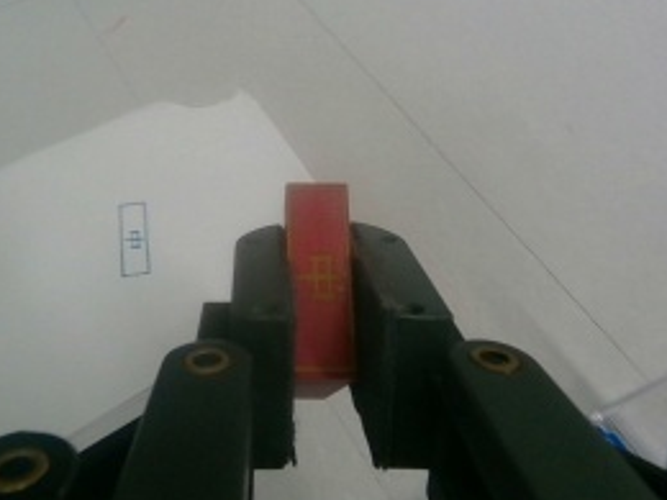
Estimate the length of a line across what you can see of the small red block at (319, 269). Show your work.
Physical size ≈ 3.9 cm
Endpoints: (315, 182), (325, 394)
Size in the image = √((325 − 315)² + (394 − 182)²) = 212 px
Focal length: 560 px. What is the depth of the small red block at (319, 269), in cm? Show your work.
Distance from the camera = focal length × physical size ÷ size in the image = 560 × 3.9 ÷ 212 = 10.3 cm
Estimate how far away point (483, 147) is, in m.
0.220
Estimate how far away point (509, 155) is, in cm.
21.8
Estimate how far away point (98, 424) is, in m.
0.171
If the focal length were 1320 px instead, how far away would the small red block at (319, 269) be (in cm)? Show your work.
Distance from the camera = focal length × physical size ÷ size in the image = 1320 × 3.9 ÷ 212 = 24.3 cm
